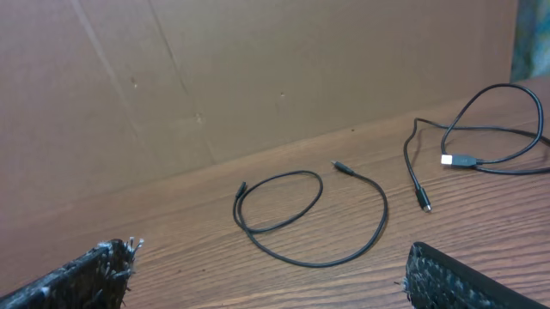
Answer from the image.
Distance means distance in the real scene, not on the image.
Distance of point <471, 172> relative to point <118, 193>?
About 71.2 cm.
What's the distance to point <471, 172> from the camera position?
About 37.2 cm.
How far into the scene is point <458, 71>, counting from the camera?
About 56.8 cm.
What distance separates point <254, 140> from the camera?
About 63.6 cm.
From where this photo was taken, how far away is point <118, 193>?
About 67.2 cm.
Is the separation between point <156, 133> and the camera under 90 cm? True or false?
True.
